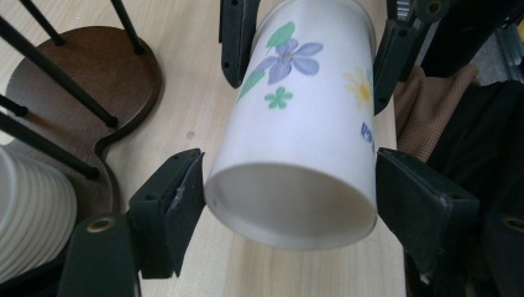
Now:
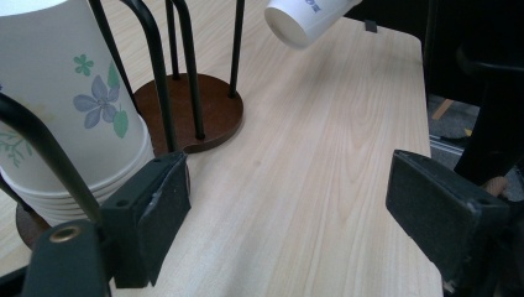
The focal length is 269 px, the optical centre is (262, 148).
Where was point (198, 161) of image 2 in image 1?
[120, 151]
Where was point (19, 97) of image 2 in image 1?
out of view
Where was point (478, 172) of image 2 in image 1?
[449, 54]
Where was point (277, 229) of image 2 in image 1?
hidden
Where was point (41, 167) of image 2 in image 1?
out of view
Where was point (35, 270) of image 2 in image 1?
on the gripper
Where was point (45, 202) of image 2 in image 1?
out of view
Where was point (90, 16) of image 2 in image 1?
out of view
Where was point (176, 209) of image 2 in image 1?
on the gripper
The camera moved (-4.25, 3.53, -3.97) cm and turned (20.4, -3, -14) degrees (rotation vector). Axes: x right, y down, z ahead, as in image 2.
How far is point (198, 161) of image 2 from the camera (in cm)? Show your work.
Match in image 1: (120, 151)
Lens distortion: small
With the camera's turn undone = (120, 151) rotated by (-20.4, 3, 14) degrees = (123, 214)
Parallax in x = 123 - 198 = -75 px
Pixels from centre = 123 - 262 = -139 px
Depth = (focal length * move right - pixels from centre * move ahead) / parallax = (269 * (-4.25) - (-139) * (-3.97)) / (-75) = (-1143.25 - 551.83) / (-75) = -1695.08 / (-75) = 22.6 cm
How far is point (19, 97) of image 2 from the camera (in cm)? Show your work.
Match in image 1: out of view, so can't triangulate
Depth by eye: about 9.7 cm
